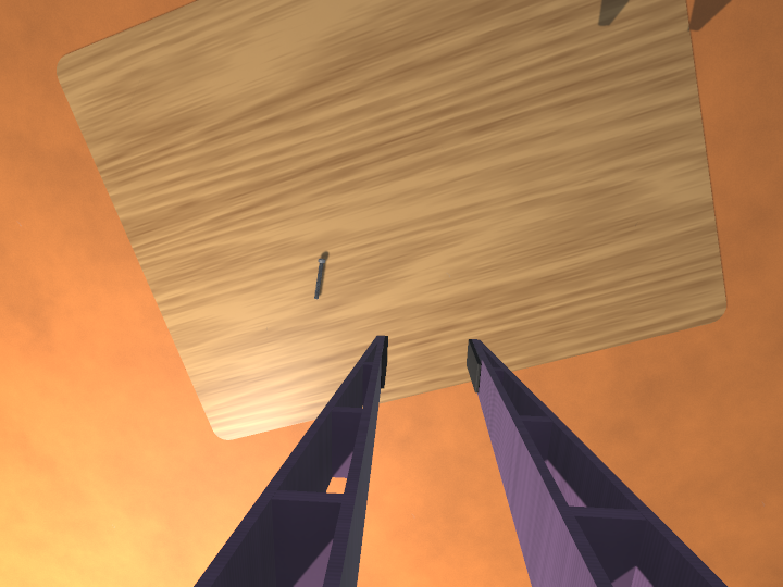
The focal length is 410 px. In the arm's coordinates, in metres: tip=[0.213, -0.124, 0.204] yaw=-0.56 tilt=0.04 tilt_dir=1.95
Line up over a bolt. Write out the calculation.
Bolt: at (319, 277)
Going straight down, the gripper lands at: (425, 288)
Error right in the picture ≈ -0.069 m
Error up in the picture ≈ 0.005 m
Picture right, in the arm's axes = (cos(yaw), sin(yaw)) = (cos(-0.56), sin(-0.56)) = (0.847, -0.531)
Picture up, in the arm's axes = (-sin(yaw), cos(yaw)) = (0.531, 0.847)
Move = error right * picture right + error up * picture up = -0.069 * (0.847, -0.531) + 0.005 * (0.531, 0.847) = (-0.056, 0.041) m
New position = tip + move = (0.213, -0.124) + (-0.056, 0.041) = (0.157, -0.083) m
Distance to move = sqrt((-0.056)^2 + 0.041^2) = 0.069 m
Lined up already (within 0.02 m)? 0.069 >= 0.02, so no
